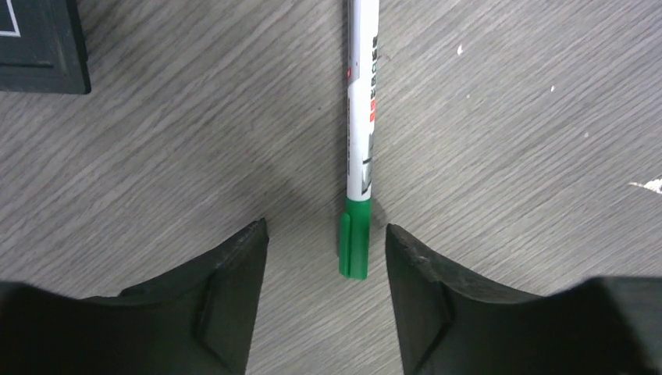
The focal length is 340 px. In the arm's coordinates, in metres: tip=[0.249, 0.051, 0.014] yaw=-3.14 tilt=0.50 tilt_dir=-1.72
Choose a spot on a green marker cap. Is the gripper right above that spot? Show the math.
Green marker cap: pixel (354, 220)
Where the gripper would land: (324, 223)
Gap right in the image: about 0.013 m
Gap up in the image: about 0.005 m
Image right, in the arm's axes = (cos(yaw), sin(yaw)) = (cos(-3.14), sin(-3.14)) = (-1.000, -0.002)
Image up, in the arm's axes = (-sin(yaw), cos(yaw)) = (0.002, -1.000)
Move = gap right * image right + gap up * image up = 0.013 * (-1.000, -0.002) + 0.005 * (0.002, -1.000) = (-0.013, -0.005) m
Goal = tip + move = (0.249, 0.051) + (-0.013, -0.005) = (0.236, 0.046) m
Length of the move = sqrt((-0.013)^2 + (-0.005)^2) = 0.014 m
Lined up (within 0.02 m)? 0.014 < 0.02, so yes
